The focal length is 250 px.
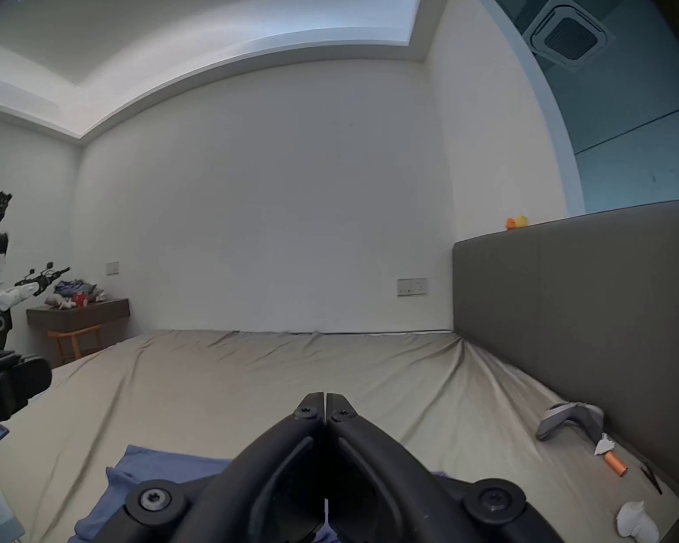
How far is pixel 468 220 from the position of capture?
1.21m

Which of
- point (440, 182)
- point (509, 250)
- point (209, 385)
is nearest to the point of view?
point (209, 385)

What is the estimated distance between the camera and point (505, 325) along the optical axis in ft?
2.60

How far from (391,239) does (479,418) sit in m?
1.04

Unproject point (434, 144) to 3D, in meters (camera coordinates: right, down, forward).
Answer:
(0.595, -0.795, 1.352)

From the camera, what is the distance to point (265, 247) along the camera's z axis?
1383mm

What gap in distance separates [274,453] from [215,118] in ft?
6.29

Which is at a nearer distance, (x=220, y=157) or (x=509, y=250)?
(x=509, y=250)

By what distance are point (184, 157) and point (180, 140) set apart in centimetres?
17.1

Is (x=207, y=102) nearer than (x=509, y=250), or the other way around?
(x=509, y=250)

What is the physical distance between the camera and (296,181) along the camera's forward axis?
1.37 m

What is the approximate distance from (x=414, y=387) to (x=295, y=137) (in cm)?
144.9

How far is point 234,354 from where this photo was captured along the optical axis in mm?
1006

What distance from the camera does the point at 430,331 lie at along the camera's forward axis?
134.5 centimetres

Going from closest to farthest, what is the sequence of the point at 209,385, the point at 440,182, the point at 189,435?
1. the point at 189,435
2. the point at 209,385
3. the point at 440,182

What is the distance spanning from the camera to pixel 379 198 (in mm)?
1368

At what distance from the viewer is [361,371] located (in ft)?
2.77

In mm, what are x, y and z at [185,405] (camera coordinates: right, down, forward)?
(-453, 387, 560)

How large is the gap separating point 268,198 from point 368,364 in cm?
106.2

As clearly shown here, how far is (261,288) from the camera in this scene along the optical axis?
138.7 cm

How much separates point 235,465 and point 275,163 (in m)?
1.54

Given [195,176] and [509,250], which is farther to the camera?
[195,176]

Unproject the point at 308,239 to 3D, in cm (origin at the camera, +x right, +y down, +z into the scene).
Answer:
(-17.4, -18.0, 137.9)
